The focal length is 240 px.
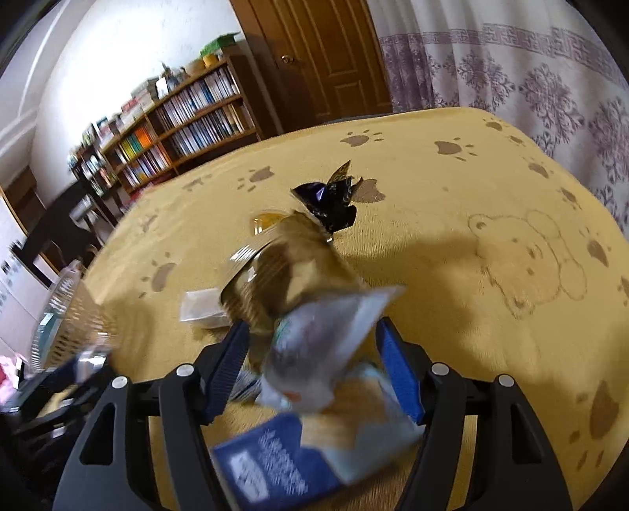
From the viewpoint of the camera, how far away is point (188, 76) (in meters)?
1.095

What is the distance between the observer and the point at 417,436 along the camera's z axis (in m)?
0.081

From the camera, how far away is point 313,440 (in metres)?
0.094

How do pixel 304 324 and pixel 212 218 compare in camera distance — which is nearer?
pixel 304 324

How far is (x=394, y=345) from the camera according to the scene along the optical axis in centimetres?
9.0

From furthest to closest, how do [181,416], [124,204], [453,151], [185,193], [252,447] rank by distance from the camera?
[124,204]
[185,193]
[453,151]
[252,447]
[181,416]

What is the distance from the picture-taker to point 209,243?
0.845 feet

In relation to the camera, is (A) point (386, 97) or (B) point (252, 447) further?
(A) point (386, 97)

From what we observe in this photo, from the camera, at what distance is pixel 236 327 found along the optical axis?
0.338ft

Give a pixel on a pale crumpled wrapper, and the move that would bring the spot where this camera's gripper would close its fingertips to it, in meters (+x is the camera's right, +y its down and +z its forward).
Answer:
[318,353], offset (0.002, 0.006, -0.027)

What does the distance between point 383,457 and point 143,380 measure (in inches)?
8.00

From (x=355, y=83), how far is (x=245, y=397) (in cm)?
165.8

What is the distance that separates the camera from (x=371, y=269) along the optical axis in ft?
0.560

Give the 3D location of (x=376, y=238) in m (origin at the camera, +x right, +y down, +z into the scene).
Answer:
(0.051, -0.017, 0.189)

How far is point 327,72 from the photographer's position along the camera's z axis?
3.912 feet

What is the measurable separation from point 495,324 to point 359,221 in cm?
13.8

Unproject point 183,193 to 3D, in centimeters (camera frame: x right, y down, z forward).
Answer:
(-23.6, -12.0, 38.5)
